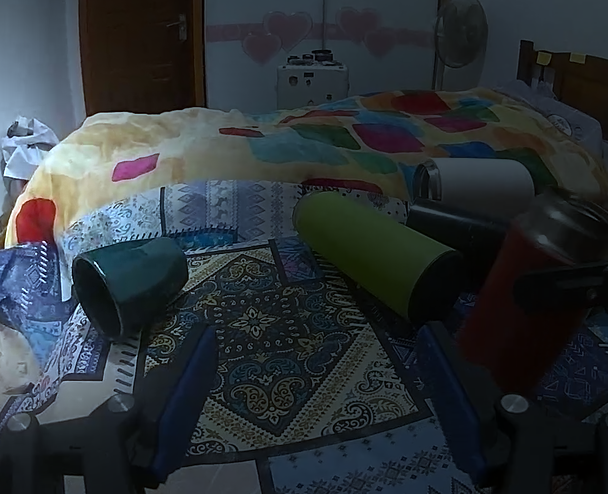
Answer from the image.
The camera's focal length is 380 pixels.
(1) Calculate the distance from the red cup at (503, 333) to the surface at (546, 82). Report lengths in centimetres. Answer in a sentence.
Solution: The segment joining the red cup at (503, 333) and the surface at (546, 82) has a length of 171.4 centimetres.
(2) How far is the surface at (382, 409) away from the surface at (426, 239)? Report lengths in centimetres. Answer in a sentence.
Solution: From the surface at (382, 409) to the surface at (426, 239) it is 13.0 centimetres.
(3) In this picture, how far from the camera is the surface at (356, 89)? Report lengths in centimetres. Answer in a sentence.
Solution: In this image, the depth of the surface at (356, 89) is roughly 212.8 centimetres.
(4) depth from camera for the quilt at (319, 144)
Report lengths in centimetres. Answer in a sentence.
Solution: In this image, the depth of the quilt at (319, 144) is roughly 70.8 centimetres.
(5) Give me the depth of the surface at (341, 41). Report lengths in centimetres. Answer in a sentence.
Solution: The camera is separated from the surface at (341, 41) by 196.7 centimetres.
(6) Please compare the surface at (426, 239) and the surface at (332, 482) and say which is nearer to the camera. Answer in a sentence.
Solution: Between the surface at (426, 239) and the surface at (332, 482), the one closer to the camera is the surface at (332, 482).
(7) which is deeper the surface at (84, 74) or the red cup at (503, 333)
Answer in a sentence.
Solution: Of the surface at (84, 74) and the red cup at (503, 333), the camera is farther from the surface at (84, 74).
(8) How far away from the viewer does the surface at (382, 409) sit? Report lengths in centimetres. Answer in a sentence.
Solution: The photo places the surface at (382, 409) at a depth of 21.5 centimetres.
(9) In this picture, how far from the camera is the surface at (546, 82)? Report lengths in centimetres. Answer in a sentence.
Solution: The surface at (546, 82) appears at a camera distance of 132.3 centimetres.
